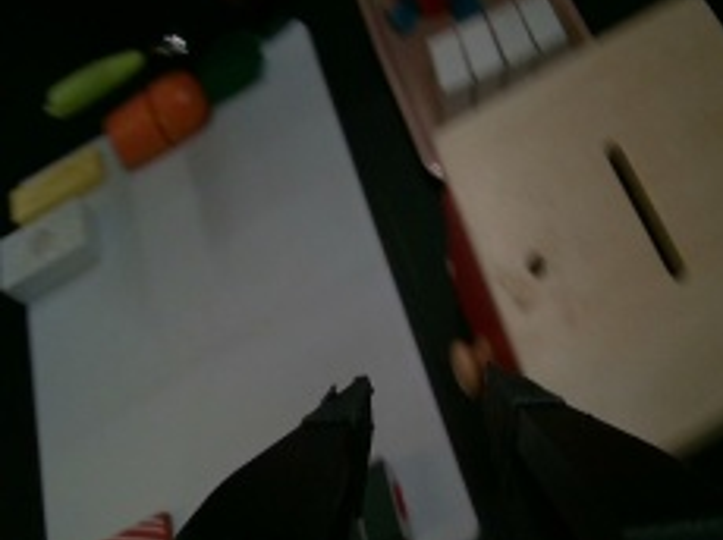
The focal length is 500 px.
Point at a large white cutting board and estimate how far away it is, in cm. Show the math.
Position in the image: (240, 274)
Opposite edges: (38, 409), (395, 287)
Span in the image = √((395 − 38)² + (409 − 287)²) = 377 px
Real span ≈ 26.8 cm
Depth = focal length × real span ÷ span in the image = 500 × 26.8 ÷ 377 = 35.5 cm
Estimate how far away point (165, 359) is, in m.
0.350
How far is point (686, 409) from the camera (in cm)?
18.8
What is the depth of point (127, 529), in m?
0.317
